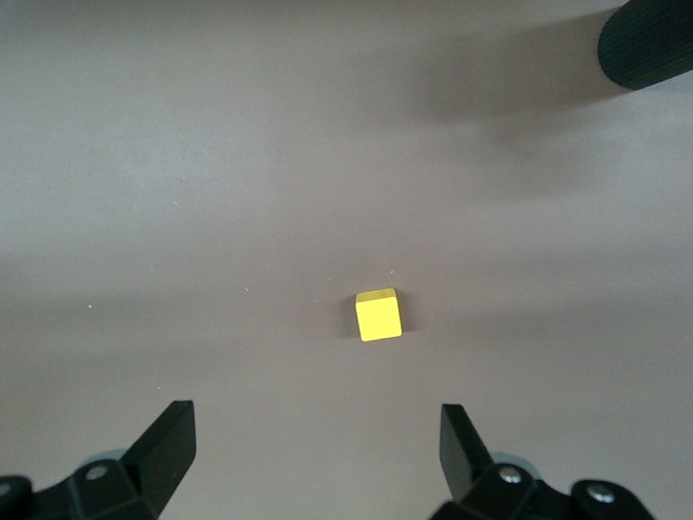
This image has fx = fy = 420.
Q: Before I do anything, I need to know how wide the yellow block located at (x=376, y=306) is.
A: About 5.0 centimetres across.
